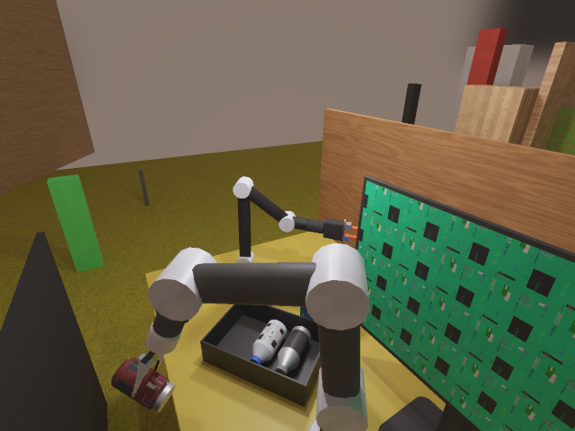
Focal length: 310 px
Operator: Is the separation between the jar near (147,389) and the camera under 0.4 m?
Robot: no
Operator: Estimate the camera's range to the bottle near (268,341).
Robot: Around 0.838 m.
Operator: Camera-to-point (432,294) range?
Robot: Estimated at 0.571 m.
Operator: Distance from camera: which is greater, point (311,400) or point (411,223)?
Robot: Looks like point (311,400).
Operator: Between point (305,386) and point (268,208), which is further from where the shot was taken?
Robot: Point (268,208) lies farther out.
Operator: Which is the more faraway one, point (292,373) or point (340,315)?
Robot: Point (292,373) lies farther out.
